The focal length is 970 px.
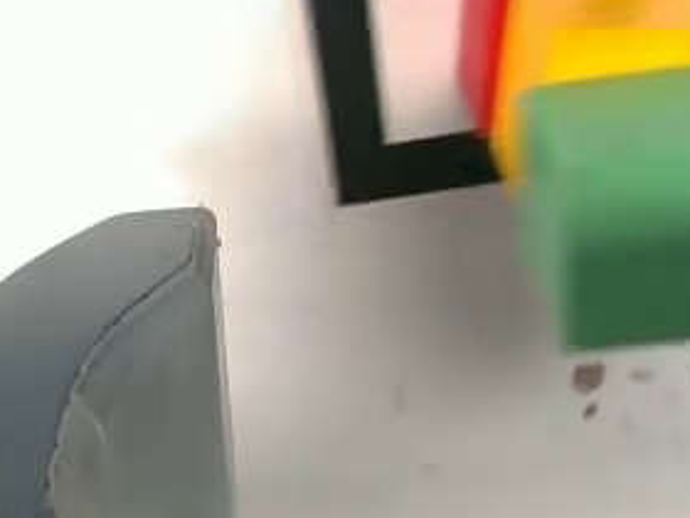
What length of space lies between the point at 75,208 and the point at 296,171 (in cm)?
7.1

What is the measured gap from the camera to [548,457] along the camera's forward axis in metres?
0.354

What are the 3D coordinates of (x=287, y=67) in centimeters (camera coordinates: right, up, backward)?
(-1.7, 5.5, -28.2)

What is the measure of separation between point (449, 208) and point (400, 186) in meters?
0.017

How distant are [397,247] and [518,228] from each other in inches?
1.47

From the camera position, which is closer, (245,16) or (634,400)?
(245,16)

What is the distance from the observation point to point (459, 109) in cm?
29.1

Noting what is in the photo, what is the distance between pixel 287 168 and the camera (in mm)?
296

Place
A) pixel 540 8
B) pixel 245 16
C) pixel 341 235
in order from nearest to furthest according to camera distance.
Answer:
pixel 540 8 < pixel 245 16 < pixel 341 235

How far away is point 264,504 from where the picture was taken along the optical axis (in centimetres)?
35.9

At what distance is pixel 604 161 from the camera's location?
0.170m

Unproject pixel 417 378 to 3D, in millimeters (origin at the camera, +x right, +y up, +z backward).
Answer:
(24, -41, -335)

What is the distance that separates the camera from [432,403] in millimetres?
340

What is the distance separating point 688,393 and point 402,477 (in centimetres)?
10.1

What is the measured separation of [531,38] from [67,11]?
133 millimetres

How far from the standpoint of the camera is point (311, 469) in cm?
35.2

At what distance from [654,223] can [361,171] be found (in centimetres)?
13.5

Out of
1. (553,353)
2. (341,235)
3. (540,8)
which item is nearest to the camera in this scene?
(540,8)

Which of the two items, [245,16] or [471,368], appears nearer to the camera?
[245,16]

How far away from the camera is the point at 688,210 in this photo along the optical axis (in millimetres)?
173

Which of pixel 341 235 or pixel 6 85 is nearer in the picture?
pixel 6 85

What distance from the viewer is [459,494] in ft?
1.183

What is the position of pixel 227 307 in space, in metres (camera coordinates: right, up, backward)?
(-0.039, -0.016, -0.318)
